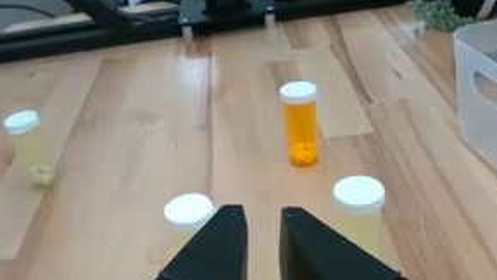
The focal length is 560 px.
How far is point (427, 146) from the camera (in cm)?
43.0
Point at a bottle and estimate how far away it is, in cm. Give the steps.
Position in the image: (21, 121)
Endpoints: (18, 112), (42, 186)
Span in pixels = √((42 − 18)² + (186 − 112)²) = 78 px
Actual span ≈ 6.5 cm
Depth = focal length × actual span / span in pixels = 560 × 6.5 / 78 = 46.7 cm
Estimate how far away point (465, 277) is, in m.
0.310
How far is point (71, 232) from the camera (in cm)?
40.0
